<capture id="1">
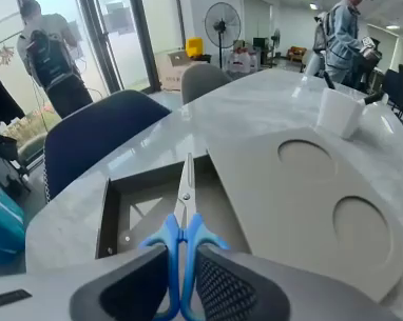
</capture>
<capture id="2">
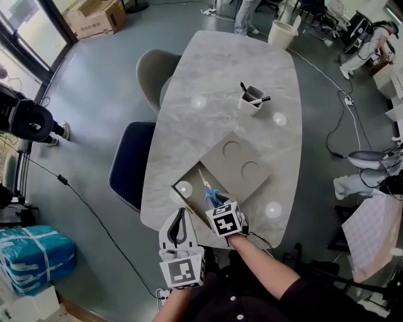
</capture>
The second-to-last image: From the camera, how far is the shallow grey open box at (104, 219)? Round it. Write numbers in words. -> sixteen centimetres
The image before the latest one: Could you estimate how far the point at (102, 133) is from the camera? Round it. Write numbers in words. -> thirty-three centimetres
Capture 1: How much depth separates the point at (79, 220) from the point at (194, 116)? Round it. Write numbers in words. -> twenty centimetres
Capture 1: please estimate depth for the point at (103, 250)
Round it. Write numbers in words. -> thirteen centimetres
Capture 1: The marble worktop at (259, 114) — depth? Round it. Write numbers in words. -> thirty-eight centimetres
